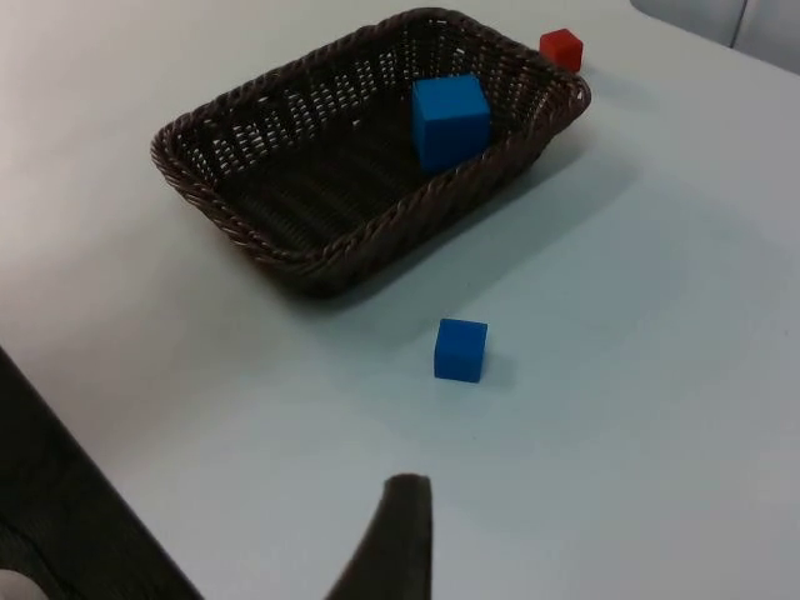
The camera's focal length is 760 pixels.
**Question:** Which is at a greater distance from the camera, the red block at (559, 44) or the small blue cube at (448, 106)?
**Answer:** the red block

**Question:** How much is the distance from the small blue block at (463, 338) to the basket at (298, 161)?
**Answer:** around 23.3 centimetres

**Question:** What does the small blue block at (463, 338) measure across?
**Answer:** around 2.9 centimetres

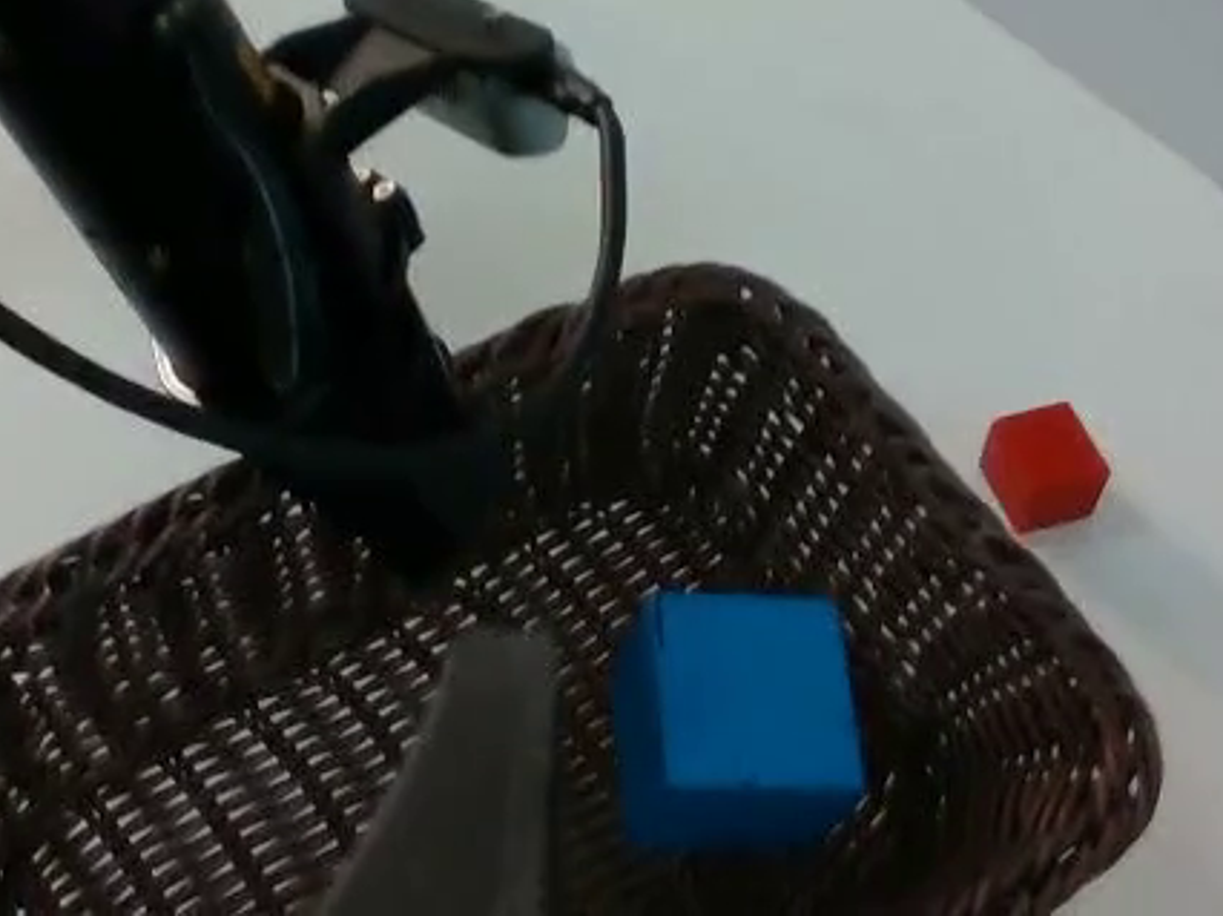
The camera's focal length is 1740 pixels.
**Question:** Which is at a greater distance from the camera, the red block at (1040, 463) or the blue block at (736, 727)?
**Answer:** the red block

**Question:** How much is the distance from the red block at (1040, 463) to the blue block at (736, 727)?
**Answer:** around 18.6 centimetres

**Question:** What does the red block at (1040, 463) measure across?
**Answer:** around 3.5 centimetres

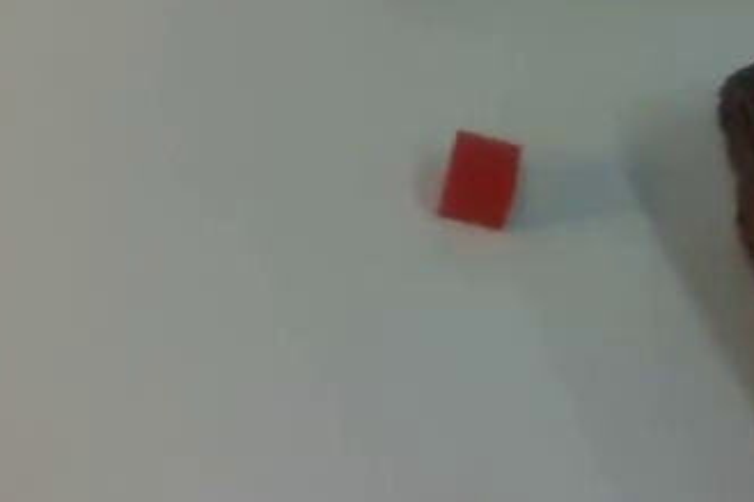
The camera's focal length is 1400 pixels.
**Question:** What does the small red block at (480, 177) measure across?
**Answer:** around 2.9 centimetres

